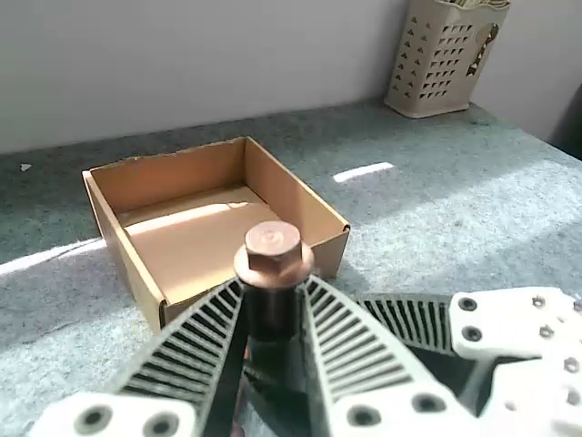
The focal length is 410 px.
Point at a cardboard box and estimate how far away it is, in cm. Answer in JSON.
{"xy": [175, 214], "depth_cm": 36.9}
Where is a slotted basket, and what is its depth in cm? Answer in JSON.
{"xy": [447, 40], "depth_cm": 56.4}
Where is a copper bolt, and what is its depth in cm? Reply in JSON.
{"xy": [274, 259], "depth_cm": 9.7}
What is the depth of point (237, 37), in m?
0.473
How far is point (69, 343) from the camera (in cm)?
26.2
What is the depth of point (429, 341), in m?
0.121
